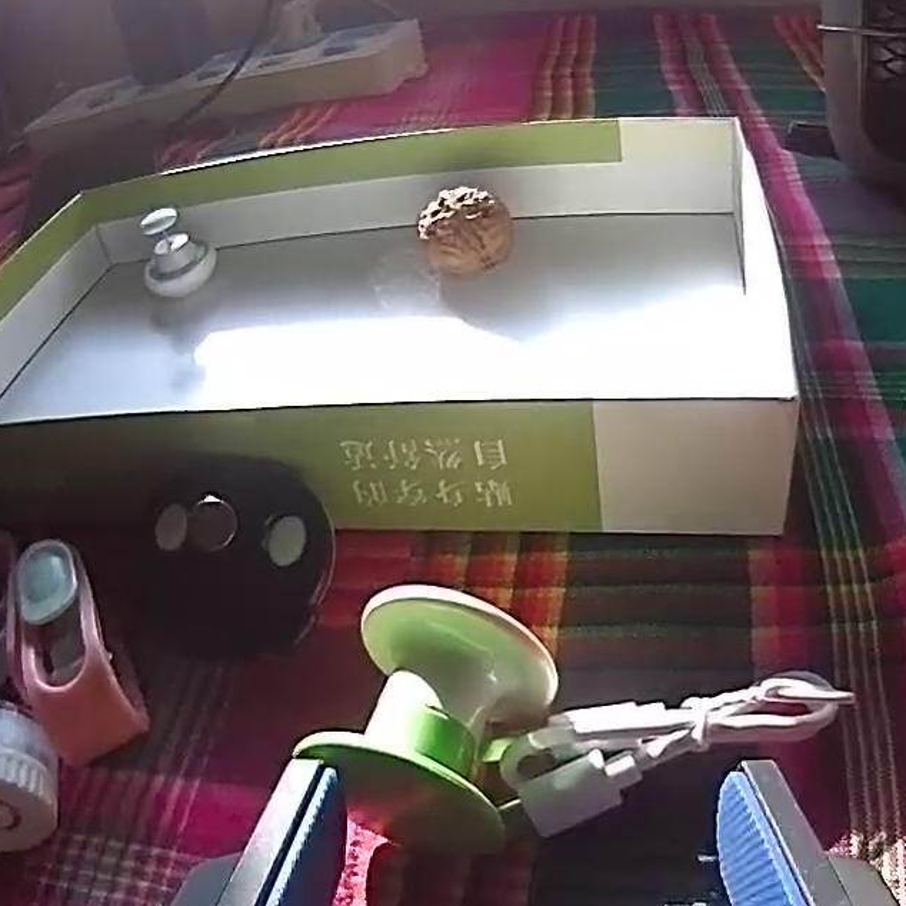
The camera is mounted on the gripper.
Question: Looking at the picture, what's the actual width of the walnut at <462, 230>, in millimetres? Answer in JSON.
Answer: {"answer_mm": 28}

